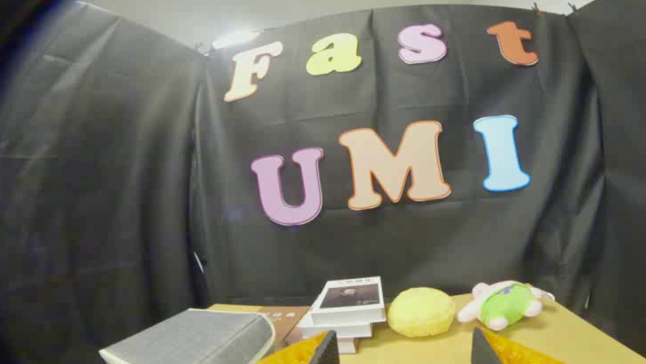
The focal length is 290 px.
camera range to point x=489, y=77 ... 39.2 in
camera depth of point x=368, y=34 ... 46.8 in
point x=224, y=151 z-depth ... 51.5 in
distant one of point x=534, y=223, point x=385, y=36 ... point x=385, y=36
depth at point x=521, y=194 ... 35.4 in
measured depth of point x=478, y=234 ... 37.0 in
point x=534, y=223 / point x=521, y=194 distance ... 5.5 in
